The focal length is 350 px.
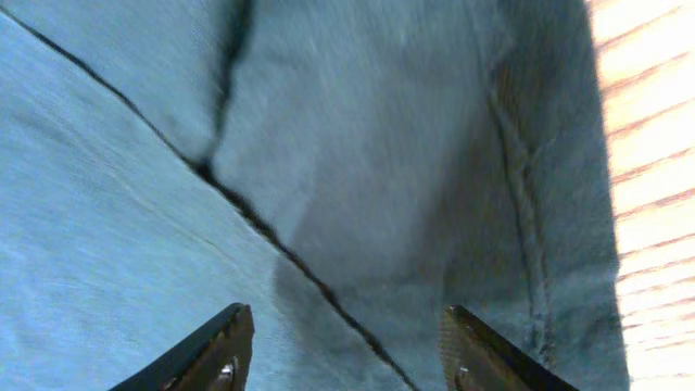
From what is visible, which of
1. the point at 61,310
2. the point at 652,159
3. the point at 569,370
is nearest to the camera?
the point at 652,159

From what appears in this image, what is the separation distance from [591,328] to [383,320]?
0.06 m

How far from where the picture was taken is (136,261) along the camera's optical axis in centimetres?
13.2

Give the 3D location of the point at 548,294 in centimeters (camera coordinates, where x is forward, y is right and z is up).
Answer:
(9.5, 5.6, -2.7)

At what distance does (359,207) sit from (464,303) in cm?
4.1

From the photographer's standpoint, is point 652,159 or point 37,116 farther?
point 37,116

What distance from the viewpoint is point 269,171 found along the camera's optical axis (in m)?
0.11

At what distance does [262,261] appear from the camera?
117mm

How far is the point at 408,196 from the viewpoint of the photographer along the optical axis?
0.320 ft

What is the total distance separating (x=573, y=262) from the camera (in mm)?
91

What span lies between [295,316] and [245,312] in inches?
1.14

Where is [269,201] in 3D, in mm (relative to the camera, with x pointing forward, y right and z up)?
(109, -23, -2)

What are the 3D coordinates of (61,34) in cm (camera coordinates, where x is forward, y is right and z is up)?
(10.8, -8.8, 5.0)

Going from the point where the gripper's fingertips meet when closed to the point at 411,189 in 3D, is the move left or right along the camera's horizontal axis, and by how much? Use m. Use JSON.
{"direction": "right", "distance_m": 0.018}

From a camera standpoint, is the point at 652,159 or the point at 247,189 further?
the point at 247,189

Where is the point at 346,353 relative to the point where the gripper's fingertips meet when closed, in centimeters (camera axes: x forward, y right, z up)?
(2.4, 0.1, -1.9)

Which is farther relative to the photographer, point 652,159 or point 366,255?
point 366,255

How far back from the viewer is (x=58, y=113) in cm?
11.9

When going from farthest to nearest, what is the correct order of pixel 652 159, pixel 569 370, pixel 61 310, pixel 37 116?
pixel 61 310
pixel 37 116
pixel 569 370
pixel 652 159

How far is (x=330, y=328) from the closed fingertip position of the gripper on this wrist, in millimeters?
25

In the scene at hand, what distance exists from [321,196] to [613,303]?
0.273 feet

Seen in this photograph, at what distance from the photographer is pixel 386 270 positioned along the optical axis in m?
0.11

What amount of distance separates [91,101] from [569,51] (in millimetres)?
138

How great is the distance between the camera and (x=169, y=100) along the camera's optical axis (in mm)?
108

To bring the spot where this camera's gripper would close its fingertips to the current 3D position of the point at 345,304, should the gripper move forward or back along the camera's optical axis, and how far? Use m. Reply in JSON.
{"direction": "forward", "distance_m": 0.018}

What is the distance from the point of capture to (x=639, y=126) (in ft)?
0.26

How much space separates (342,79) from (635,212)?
0.08 m
